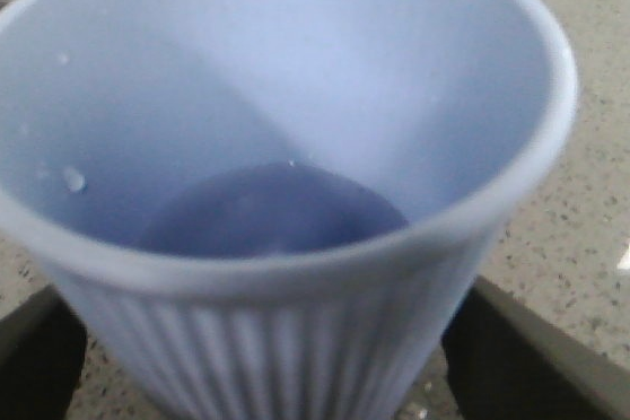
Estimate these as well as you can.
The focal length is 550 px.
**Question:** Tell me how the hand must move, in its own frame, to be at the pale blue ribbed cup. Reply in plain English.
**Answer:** It's 2.0 cm right, 5.2 cm up and 1.5 cm forward.

